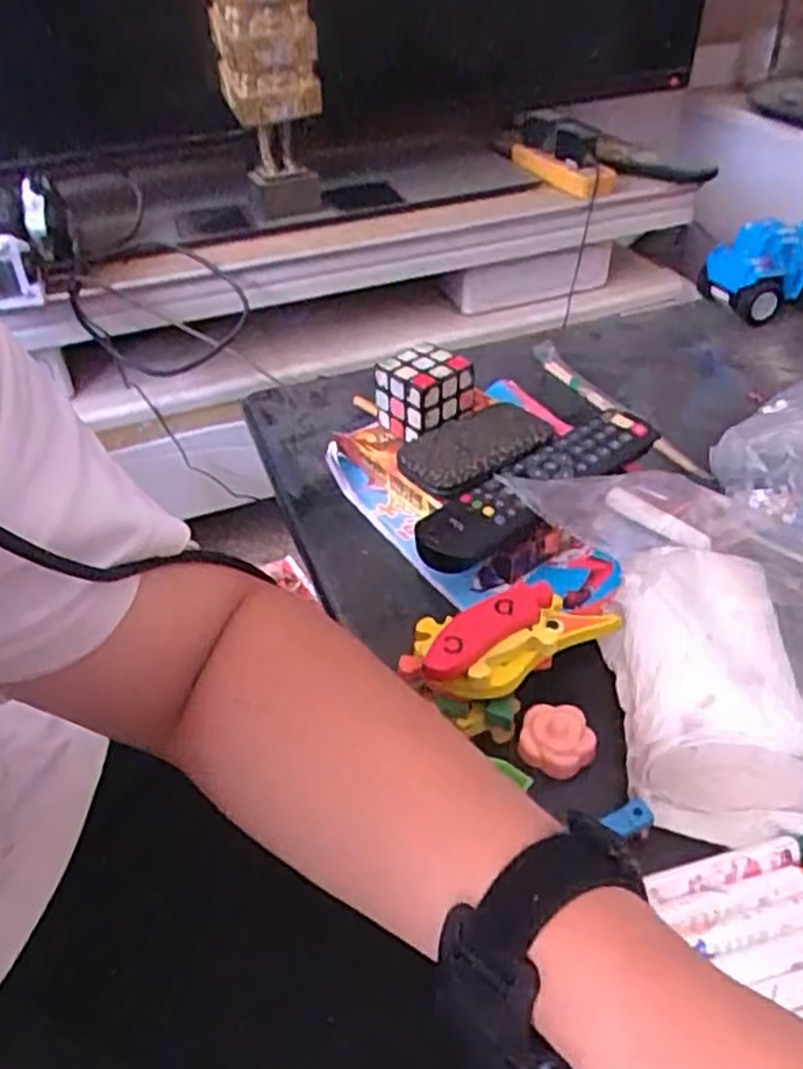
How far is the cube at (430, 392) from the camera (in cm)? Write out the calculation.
Edge pixels: (374, 391), (474, 391)
Real span parallel to the image plane ≈ 7.2 cm
Apparent span = 474 − 374 = 100 px
Focal length ≈ 790 px
Distance = focal length × real span / apparent span = 790 × 7.2 / 100 = 56.9 cm
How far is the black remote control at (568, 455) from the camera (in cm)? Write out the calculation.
Edge pixels: (421, 560), (649, 425)
Real span parallel to the image plane ≈ 16.6 cm
Apparent span = √((649 − 421)² + (560 − 425)²) = 265 px
Distance = focal length × real span / apparent span = 790 × 16.6 / 265 = 49.5 cm
